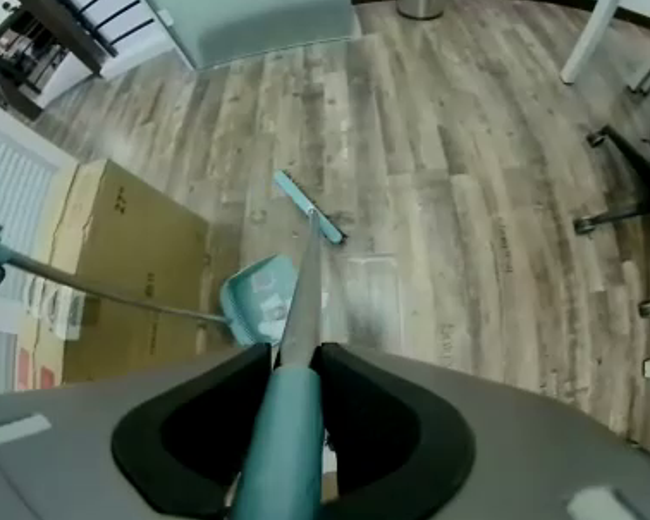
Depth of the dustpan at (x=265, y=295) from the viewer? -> Roughly 77 centimeters.
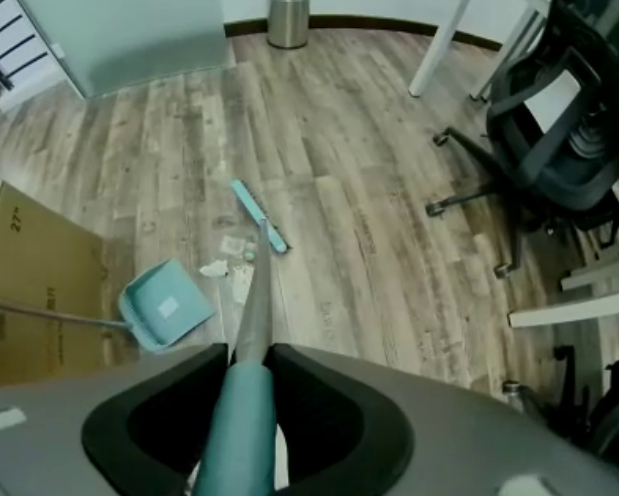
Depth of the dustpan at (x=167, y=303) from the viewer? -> Roughly 65 centimeters.
